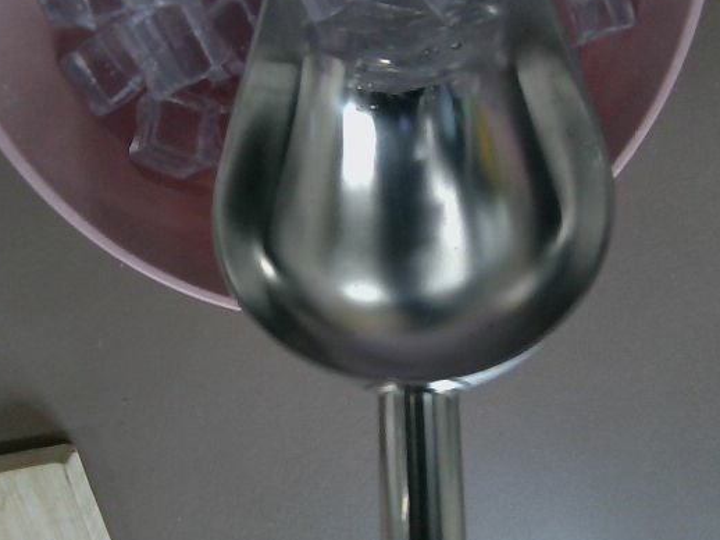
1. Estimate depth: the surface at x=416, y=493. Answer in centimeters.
10 centimeters
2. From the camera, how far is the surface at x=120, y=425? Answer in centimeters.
30 centimeters
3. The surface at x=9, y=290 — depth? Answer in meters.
0.27 meters
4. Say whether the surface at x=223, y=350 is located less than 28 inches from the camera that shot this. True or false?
True
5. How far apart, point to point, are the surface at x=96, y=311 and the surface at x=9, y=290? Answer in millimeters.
36 millimeters
